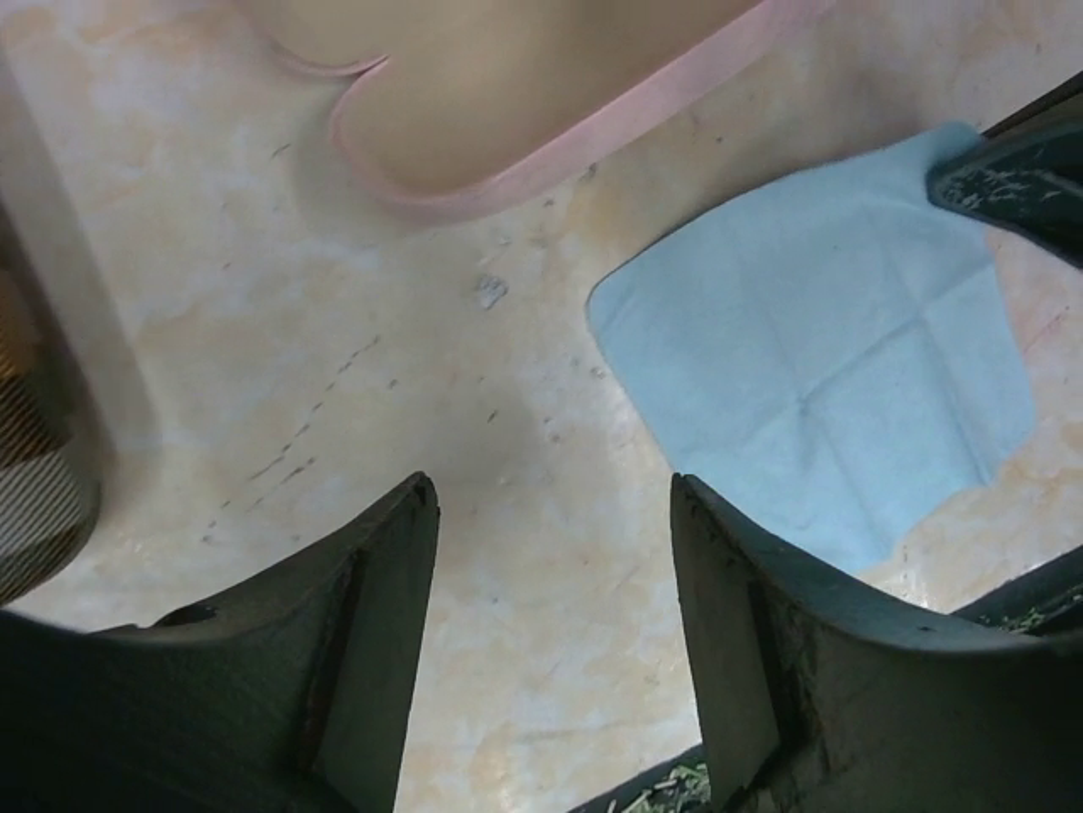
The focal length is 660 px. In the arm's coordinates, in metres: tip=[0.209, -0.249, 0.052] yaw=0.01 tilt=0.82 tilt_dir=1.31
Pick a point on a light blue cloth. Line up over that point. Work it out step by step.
Light blue cloth: pixel (809, 346)
Going straight down, the gripper lands at: (515, 463)
Error right in the image: about 0.097 m
Error up in the image: about 0.033 m
Image right, in the arm's axes = (cos(yaw), sin(yaw)) = (cos(0.01), sin(0.01)) = (1.000, 0.010)
Image up, in the arm's axes = (-sin(yaw), cos(yaw)) = (-0.010, 1.000)
Move = error right * image right + error up * image up = 0.097 * (1.000, 0.010) + 0.033 * (-0.010, 1.000) = (0.097, 0.034) m
New position = tip + move = (0.209, -0.249) + (0.097, 0.034) = (0.306, -0.215) m
Length of the move = sqrt(0.097^2 + 0.034^2) = 0.103 m
Lined up before the move (within 0.02 m)? 0.103 >= 0.02, so no
